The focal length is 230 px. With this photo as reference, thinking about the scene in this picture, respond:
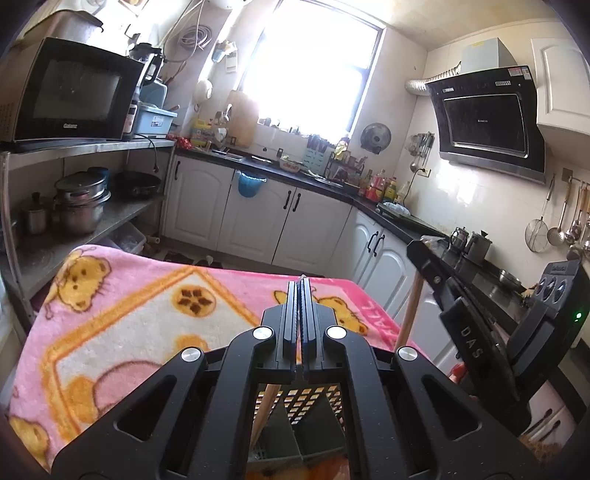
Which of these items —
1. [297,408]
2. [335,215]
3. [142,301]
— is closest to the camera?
[297,408]

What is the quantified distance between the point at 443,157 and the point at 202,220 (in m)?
1.792

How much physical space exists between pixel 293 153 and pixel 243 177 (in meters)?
0.767

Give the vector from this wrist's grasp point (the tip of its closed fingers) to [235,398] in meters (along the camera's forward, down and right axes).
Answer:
(-0.082, 0.009, -0.016)

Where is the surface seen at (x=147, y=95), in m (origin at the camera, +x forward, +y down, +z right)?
(0.953, -0.837, -0.879)

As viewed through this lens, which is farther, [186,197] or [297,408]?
[186,197]

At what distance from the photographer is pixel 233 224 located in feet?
4.876

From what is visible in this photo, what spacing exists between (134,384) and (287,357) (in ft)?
0.948

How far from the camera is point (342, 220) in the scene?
1.569 meters

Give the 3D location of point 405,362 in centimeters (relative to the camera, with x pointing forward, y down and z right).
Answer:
(6.0, 4.2, 3.7)

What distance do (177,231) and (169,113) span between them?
0.808 metres

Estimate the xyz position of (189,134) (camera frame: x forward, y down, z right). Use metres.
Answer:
(1.627, -0.840, -0.875)

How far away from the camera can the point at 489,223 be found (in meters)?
0.949

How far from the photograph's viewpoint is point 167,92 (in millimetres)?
1258

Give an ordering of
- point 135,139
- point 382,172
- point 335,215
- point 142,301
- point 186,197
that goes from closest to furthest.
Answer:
point 142,301 → point 135,139 → point 186,197 → point 335,215 → point 382,172

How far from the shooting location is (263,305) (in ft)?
1.538

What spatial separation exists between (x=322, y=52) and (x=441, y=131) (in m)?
1.362

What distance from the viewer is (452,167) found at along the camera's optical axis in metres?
1.318

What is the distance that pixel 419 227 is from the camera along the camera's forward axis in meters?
1.104

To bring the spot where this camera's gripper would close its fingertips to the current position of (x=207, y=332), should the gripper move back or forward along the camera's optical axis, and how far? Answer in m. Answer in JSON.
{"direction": "forward", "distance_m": 0.214}

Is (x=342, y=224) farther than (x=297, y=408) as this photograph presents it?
Yes

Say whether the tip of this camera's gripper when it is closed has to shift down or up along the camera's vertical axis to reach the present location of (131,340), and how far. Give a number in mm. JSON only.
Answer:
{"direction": "down", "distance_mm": 127}

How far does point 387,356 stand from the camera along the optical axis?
71 mm

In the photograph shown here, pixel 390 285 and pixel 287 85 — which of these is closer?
pixel 390 285

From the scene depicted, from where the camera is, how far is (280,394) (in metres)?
0.181

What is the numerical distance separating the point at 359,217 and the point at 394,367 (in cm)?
143.6

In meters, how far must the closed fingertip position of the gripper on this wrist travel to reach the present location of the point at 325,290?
0.505
